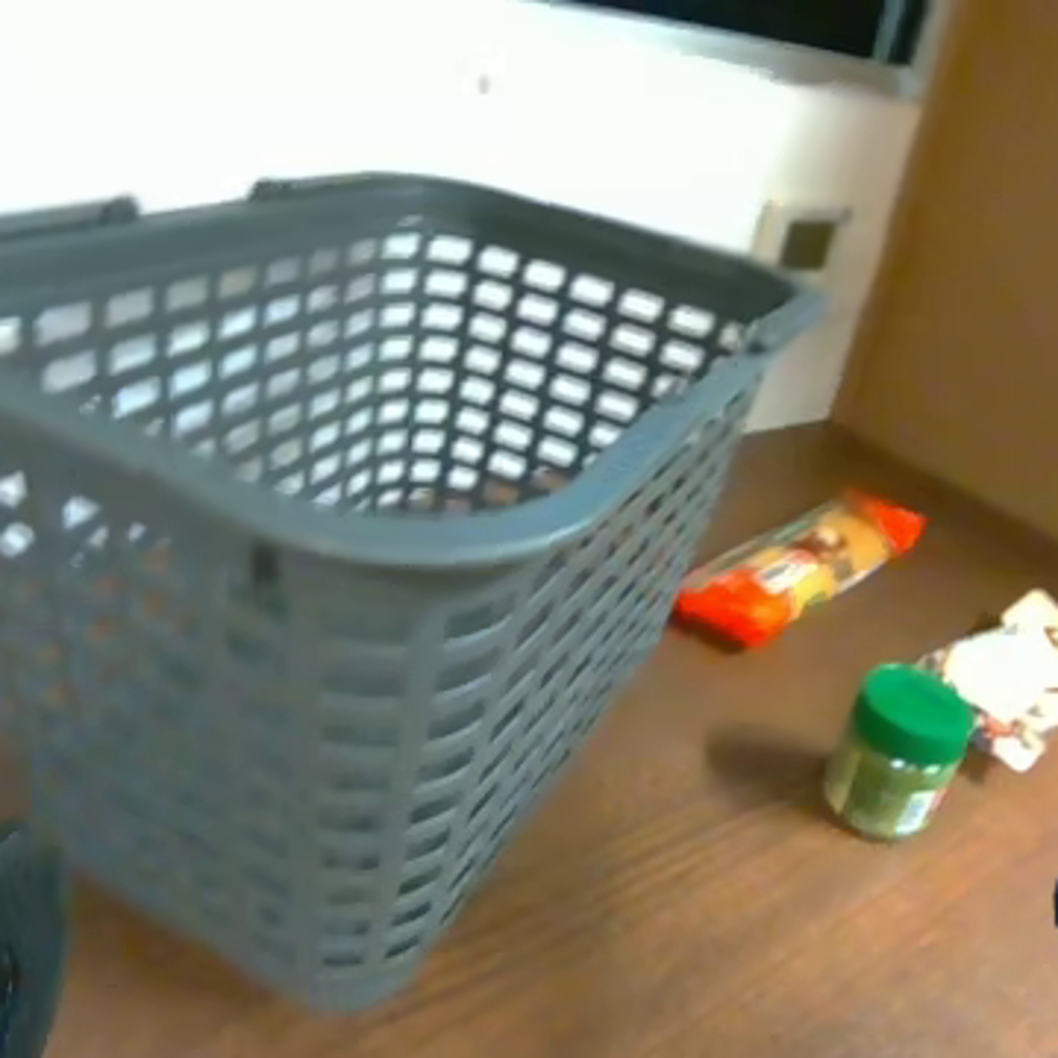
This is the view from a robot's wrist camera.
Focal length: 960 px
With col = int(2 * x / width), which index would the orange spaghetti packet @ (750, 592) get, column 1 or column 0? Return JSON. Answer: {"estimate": "column 1"}
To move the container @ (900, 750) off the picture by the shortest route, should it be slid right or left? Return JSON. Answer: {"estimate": "right"}
